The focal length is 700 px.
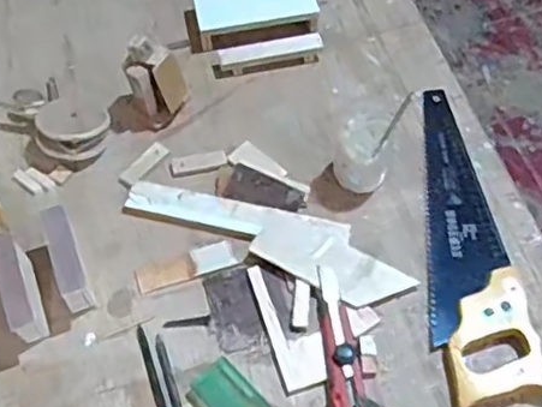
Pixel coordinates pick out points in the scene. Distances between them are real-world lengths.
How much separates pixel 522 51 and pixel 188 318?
1389 millimetres

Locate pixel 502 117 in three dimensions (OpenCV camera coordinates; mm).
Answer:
(556, -208, 1678)

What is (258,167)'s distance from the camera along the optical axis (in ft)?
2.766

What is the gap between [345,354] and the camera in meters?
0.707

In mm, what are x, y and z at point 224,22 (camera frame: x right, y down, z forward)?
(-66, -254, 973)

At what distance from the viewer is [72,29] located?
39.05 inches

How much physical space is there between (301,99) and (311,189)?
16.1cm

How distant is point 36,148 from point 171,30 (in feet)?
0.861

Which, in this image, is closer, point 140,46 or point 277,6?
point 140,46

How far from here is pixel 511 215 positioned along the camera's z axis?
82.0cm

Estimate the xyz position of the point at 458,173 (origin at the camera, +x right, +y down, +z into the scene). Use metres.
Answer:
(0.227, -0.037, 0.851)

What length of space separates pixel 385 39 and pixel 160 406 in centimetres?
58.3

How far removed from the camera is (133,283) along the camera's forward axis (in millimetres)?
778

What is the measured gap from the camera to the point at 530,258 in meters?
0.786

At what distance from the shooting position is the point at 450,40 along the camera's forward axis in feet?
6.072

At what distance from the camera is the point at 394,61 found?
959 mm

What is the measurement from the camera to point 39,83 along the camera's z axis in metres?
0.932

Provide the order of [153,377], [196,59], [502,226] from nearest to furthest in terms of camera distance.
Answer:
1. [153,377]
2. [502,226]
3. [196,59]

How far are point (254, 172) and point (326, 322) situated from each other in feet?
0.677

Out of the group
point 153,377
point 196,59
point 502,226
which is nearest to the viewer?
point 153,377

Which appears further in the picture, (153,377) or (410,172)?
(410,172)

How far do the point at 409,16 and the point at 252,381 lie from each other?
57.8cm

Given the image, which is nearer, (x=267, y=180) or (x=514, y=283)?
(x=514, y=283)
